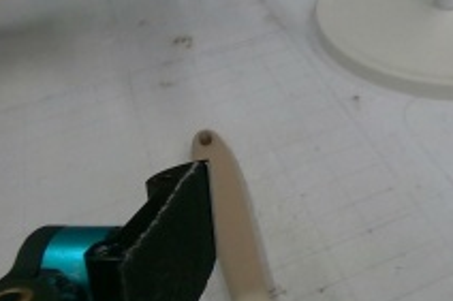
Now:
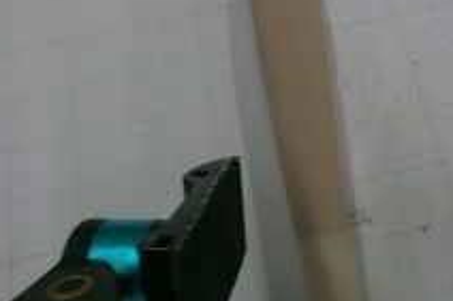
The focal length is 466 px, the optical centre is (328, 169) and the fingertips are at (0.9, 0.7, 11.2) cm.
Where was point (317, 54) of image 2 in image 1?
[237, 197]
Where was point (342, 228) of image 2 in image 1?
[262, 293]
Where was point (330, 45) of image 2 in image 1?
[246, 193]
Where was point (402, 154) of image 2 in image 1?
[301, 248]
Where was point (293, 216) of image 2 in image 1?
[231, 295]
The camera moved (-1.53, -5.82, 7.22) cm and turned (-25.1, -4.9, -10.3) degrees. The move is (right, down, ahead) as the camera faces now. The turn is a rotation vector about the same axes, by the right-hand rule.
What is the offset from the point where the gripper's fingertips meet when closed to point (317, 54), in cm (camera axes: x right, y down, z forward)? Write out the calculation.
Match in image 1: (237, 197)
Lens distortion: small
Without the rotation = (237, 197) rotated by (25.1, 4.9, 10.3) degrees = (288, -29)
Disparity in y = -29 - 54 = -83 px
Pixels from centre = -29 - 169 = -198 px
Depth = (focal length * move down - pixels from centre * move ahead) / disparity = (466 * (-5.82) - (-198) * 7.22) / (-83) = (-2712.12 - (-1429.56)) / (-83) = -1282.56 / (-83) = 15.5 cm
Right of the camera = (x - centre x) * depth / focal length = (317 - 328) * 15.5 / 466 = -0.4 cm
Down from the camera = (y - centre y) * depth / focal length = (54 - 169) * 15.5 / 466 = -3.8 cm
From the fingertips = (right, down, depth) - fingertips = (-0.4, -3.8, 15.5) - (0.9, 0.7, 11.2) = (-1.3, -4.5, 4.3) cm
Between the fingers? no
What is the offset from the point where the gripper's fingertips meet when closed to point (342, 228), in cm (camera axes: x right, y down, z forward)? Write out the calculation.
Match in image 1: (262, 293)
Lens distortion: small
Without the rotation = (262, 293) rotated by (25.1, 4.9, 10.3) degrees = (301, 76)
Disparity in y = 76 - 228 = -152 px
Pixels from centre = 76 - 169 = -93 px
Depth = (focal length * move down - pixels from centre * move ahead) / disparity = (466 * (-5.82) - (-93) * 7.22) / (-152) = (-2712.12 - (-671.46)) / (-152) = -2040.66 / (-152) = 13.4 cm
Right of the camera = (x - centre x) * depth / focal length = (342 - 328) * 13.4 / 466 = 0.4 cm
Down from the camera = (y - centre y) * depth / focal length = (228 - 169) * 13.4 / 466 = 1.7 cm
From the fingertips = (right, down, depth) - fingertips = (0.4, 1.7, 13.4) - (0.9, 0.7, 11.2) = (-0.5, 1.0, 2.2) cm
Between the fingers? no
